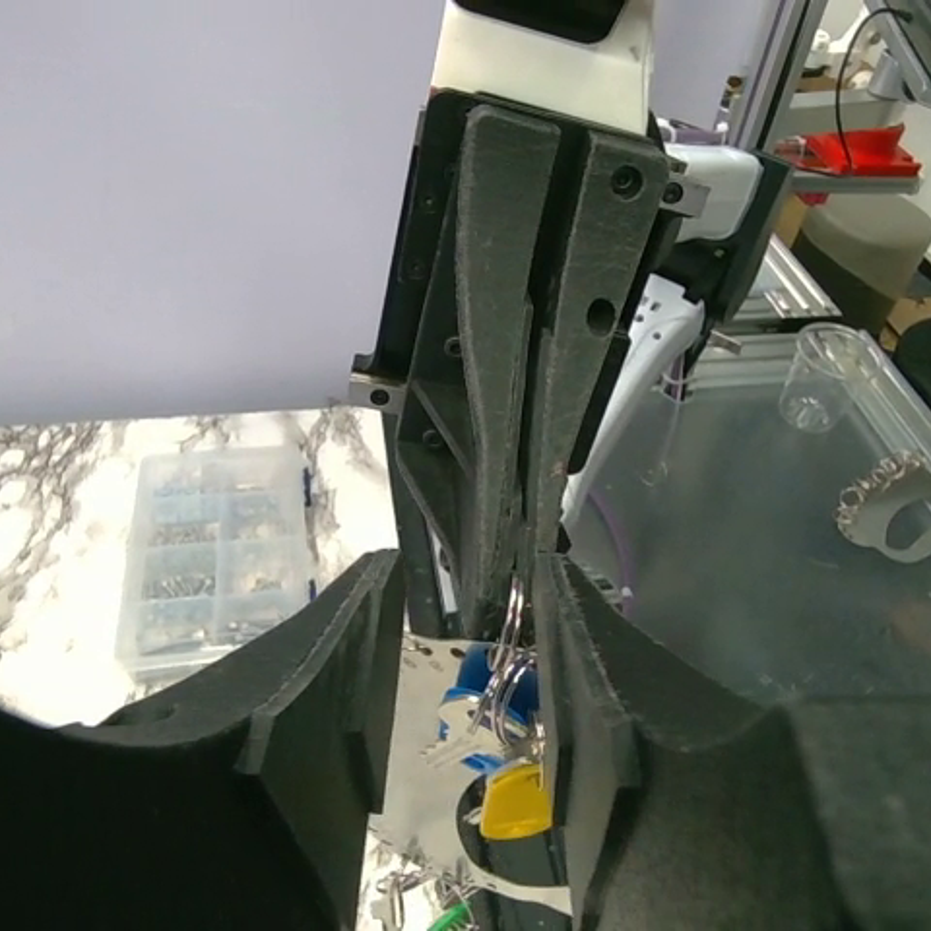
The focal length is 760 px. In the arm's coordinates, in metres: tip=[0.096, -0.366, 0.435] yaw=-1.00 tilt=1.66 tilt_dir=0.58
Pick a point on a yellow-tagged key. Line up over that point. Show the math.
Yellow-tagged key: pixel (516, 813)
Where the gripper would land: (461, 652)
Error right in the picture ≈ 0.016 m
Error up in the picture ≈ -0.019 m
Picture right, in the arm's axes = (cos(yaw), sin(yaw)) = (cos(-1.00), sin(-1.00)) = (0.540, -0.841)
Picture up, in the arm's axes = (-sin(yaw), cos(yaw)) = (0.841, 0.540)
Move = error right × picture right + error up × picture up = 0.016 × (0.540, -0.841) + (-0.019) × (0.841, 0.540) = (-0.007, -0.024) m
Goal = tip + move = (0.096, -0.366) + (-0.007, -0.024) = (0.089, -0.390) m
Length of the move = √((-0.007)² + (-0.024)²) = 0.025 m
Lined up before moving (within 0.02 m)? 0.025 ≥ 0.02, so no
